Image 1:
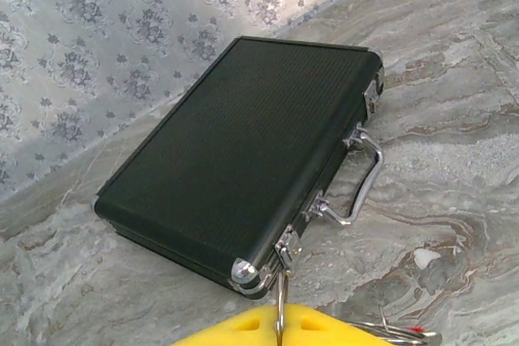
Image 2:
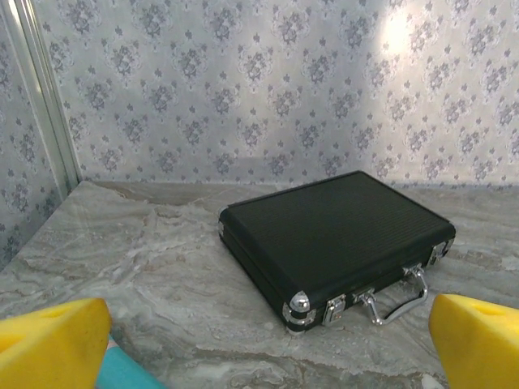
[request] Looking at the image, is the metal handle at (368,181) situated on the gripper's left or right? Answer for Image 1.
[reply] right
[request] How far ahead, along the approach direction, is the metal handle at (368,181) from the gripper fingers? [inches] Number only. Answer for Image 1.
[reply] 11.6
